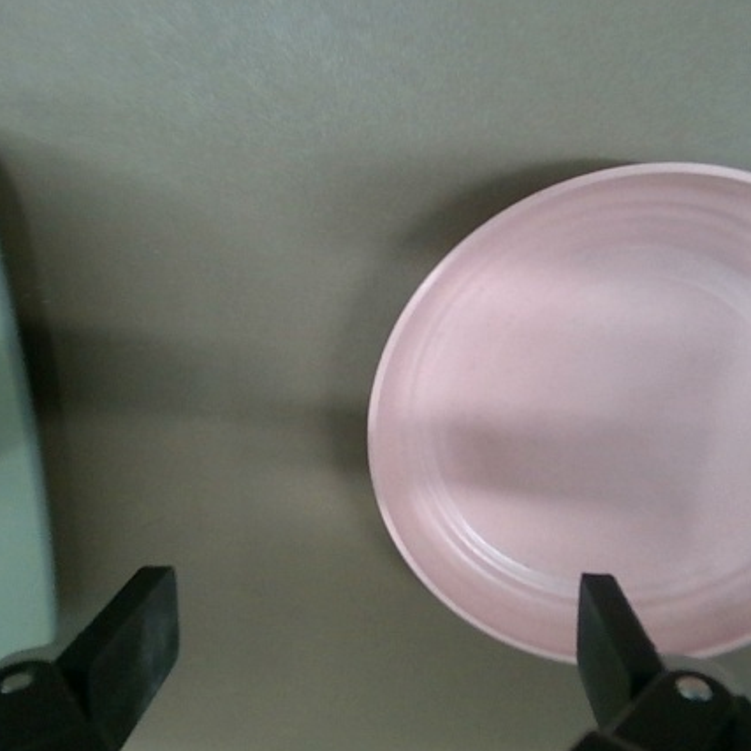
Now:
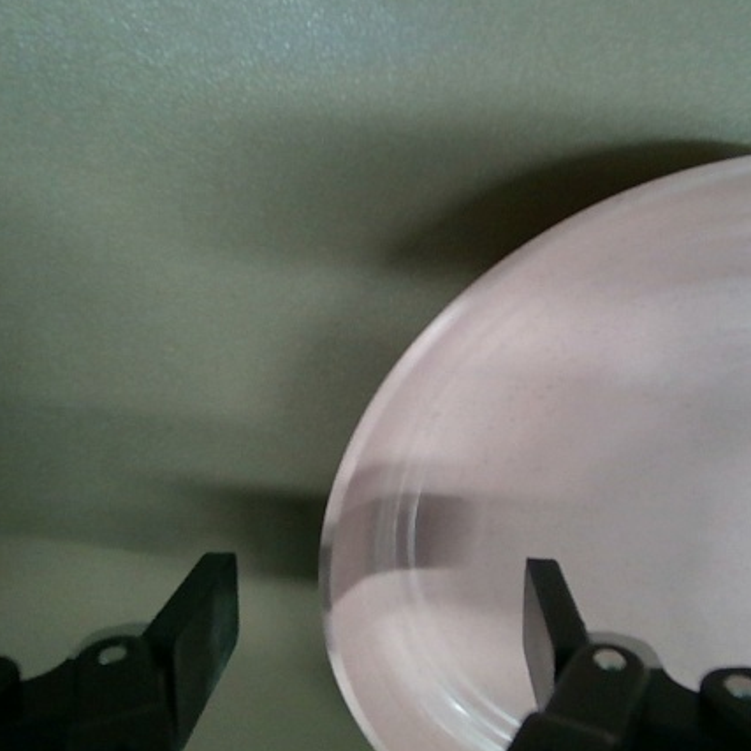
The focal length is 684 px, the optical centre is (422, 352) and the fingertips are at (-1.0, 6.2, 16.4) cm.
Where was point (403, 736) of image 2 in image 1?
[449, 583]
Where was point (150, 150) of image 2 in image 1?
[264, 172]
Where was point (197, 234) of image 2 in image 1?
[291, 223]
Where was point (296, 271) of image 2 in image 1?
[351, 245]
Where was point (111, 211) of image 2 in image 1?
[239, 210]
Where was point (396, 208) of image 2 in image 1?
[412, 204]
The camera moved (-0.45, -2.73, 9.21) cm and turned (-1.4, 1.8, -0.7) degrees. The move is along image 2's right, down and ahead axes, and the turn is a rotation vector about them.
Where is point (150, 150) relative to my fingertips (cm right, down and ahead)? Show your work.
In image 1: (264, 172)
Lens distortion: small
Without the rotation = (264, 172) rotated by (1.4, -1.8, 0.7) degrees = (242, 150)
Disparity in x = 242 - 150 = 92 px
Pixels from centre = 242 - 422 = -180 px
Depth = (focal length * move right - pixels from centre * move ahead) / disparity = (684 * (-0.45) - (-180) * 9.21) / 92 = (-307.8 - (-1657.8)) / 92 = 1350 / 92 = 14.7 cm
Right of the camera = (x - centre x) * depth / focal length = (150 - 422) * 14.7 / 684 = -5.8 cm
Down from the camera = (y - centre y) * depth / focal length = (150 - 352) * 14.7 / 684 = -4.3 cm
From the fingertips = (right, down, depth) - fingertips = (-5.8, -4.3, 14.7) - (-1.0, 6.2, 16.4) = (-4.8, -10.5, -1.7) cm
If I closed now, would that point be between the fingertips? no
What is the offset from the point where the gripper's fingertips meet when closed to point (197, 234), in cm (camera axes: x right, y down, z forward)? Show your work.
In image 1: (291, 223)
Lens distortion: small
Without the rotation = (291, 223) rotated by (1.4, -1.8, 0.7) degrees = (270, 203)
Disparity in x = 270 - 197 = 73 px
Pixels from centre = 270 - 422 = -152 px
Depth = (focal length * move right - pixels from centre * move ahead) / disparity = (684 * (-0.45) - (-152) * 9.21) / 73 = (-307.8 - (-1399.92)) / 73 = 1092.12 / 73 = 15.0 cm
Right of the camera = (x - centre x) * depth / focal length = (197 - 422) * 15.0 / 684 = -4.9 cm
Down from the camera = (y - centre y) * depth / focal length = (234 - 352) * 15.0 / 684 = -2.6 cm
From the fingertips = (right, down, depth) - fingertips = (-4.9, -2.6, 15.0) - (-1.0, 6.2, 16.4) = (-3.9, -8.8, -1.4) cm
If I closed now, would that point be between the fingertips? no
